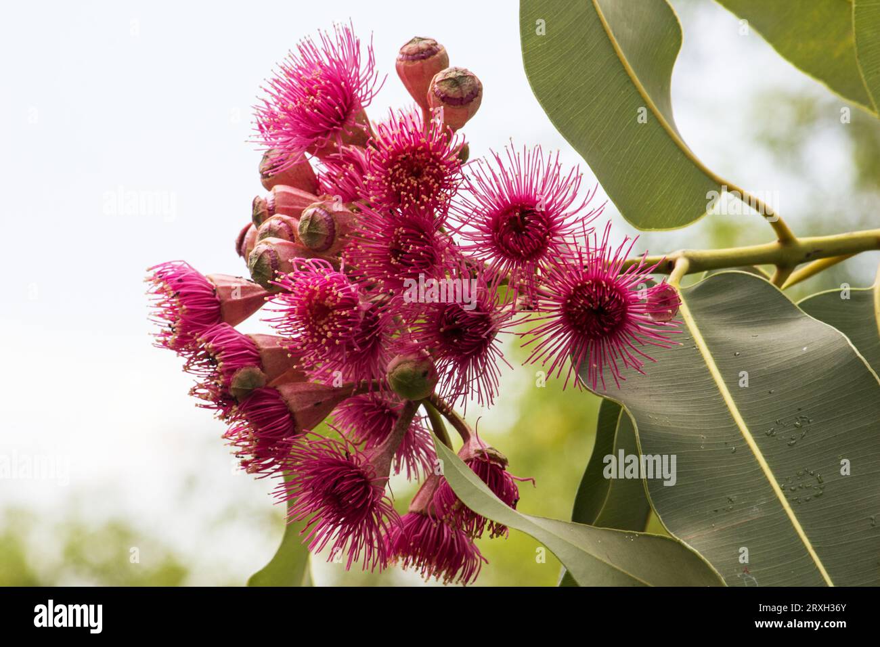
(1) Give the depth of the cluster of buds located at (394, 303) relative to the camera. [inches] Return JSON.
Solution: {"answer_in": 12.2}
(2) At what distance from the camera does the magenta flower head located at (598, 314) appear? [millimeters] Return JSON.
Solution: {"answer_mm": 313}
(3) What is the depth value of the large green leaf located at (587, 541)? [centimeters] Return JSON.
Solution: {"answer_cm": 30.2}
